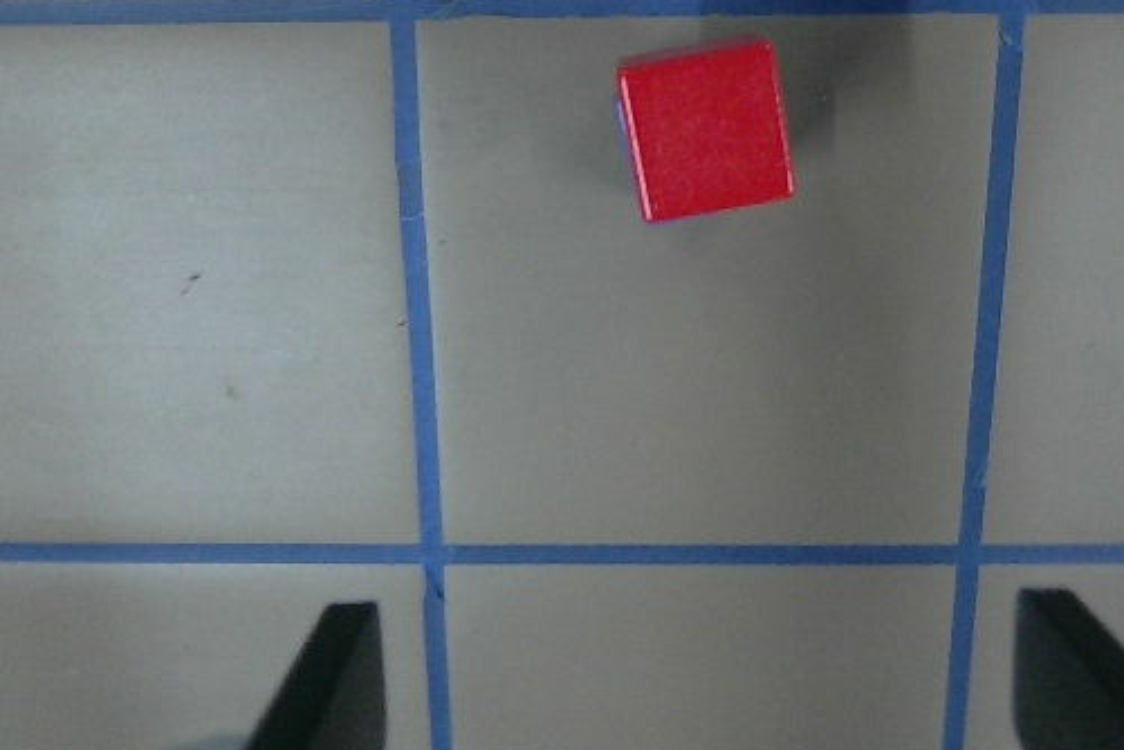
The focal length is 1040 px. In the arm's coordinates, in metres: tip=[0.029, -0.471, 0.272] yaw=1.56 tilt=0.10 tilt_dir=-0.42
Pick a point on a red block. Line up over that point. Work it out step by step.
Red block: at (703, 106)
Spot straight below the gripper: (671, 263)
Gap right in the picture ≈ 0.011 m
Gap up in the picture ≈ 0.068 m
Picture right, in the arm's axes = (cos(yaw), sin(yaw)) = (cos(1.56), sin(1.56)) = (0.011, 1.000)
Picture up, in the arm's axes = (-sin(yaw), cos(yaw)) = (-1.000, 0.011)
Move = gap right · picture right + gap up · picture up = 0.011 · (0.011, 1.000) + 0.068 · (-1.000, 0.011) = (-0.068, 0.012) m
Goal = tip + move = (0.029, -0.471) + (-0.068, 0.012) = (-0.039, -0.459) m
Distance to move = √((-0.068)² + 0.012²) = 0.069 m
Lined up already (within 0.02 m)? 0.069 ≥ 0.02, so no
